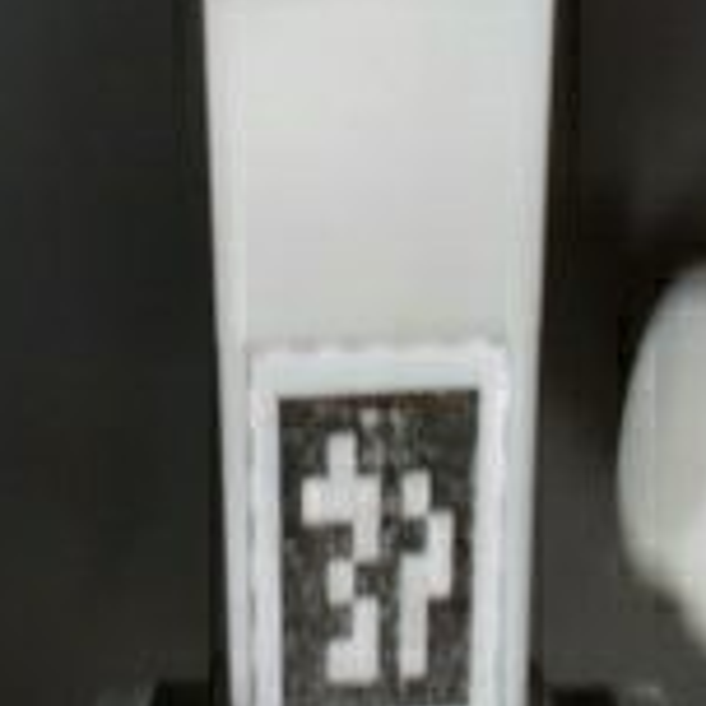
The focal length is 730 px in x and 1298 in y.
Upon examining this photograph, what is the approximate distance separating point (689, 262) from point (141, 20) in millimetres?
76

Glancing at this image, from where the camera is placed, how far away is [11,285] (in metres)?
0.093

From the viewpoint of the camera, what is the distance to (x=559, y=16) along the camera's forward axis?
0.096 m

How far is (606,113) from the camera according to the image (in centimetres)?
9.9

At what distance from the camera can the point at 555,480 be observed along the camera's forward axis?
0.107 metres

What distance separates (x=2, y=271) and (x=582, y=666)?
0.088 meters

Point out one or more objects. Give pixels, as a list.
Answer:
- leg (383, 253)

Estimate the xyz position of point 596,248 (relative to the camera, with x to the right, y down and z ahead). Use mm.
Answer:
(33, -8, 102)

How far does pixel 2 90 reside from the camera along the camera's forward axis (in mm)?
89

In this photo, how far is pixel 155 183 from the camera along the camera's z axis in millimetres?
93

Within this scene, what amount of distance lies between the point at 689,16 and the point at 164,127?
0.069 m

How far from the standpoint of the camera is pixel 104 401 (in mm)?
97

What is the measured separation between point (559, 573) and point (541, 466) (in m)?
0.010

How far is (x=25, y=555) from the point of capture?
10.0 centimetres

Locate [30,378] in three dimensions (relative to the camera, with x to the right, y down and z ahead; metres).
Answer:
(-0.043, 0.002, 0.096)
